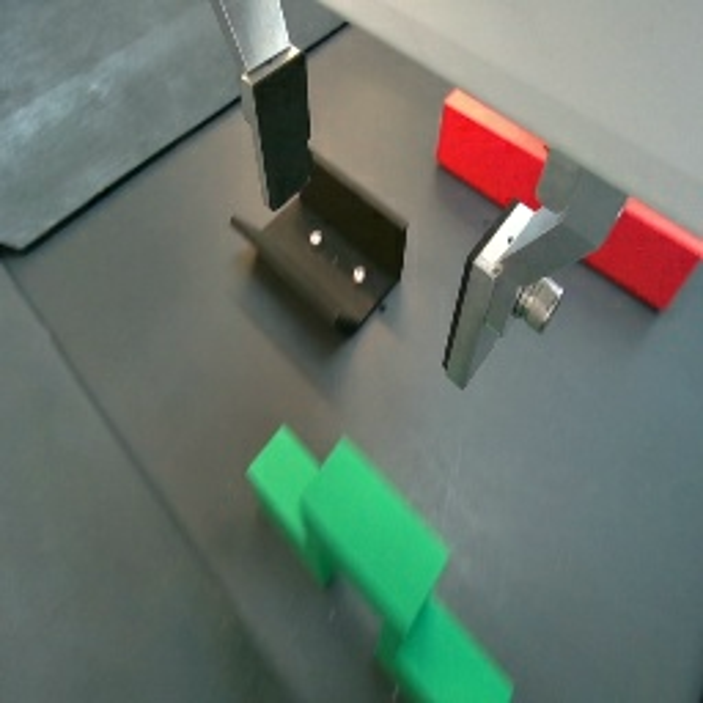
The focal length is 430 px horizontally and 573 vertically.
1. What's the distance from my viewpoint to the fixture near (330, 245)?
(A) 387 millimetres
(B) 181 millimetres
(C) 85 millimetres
(A)
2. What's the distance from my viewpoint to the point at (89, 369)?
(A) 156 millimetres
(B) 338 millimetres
(B)
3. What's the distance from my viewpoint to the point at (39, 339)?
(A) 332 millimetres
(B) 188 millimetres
(A)
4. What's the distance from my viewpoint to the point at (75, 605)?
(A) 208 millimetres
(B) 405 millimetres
(A)
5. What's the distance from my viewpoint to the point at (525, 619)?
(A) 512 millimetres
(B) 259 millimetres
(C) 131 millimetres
(B)
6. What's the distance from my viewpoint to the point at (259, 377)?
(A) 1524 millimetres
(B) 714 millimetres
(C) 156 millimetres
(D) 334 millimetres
(D)
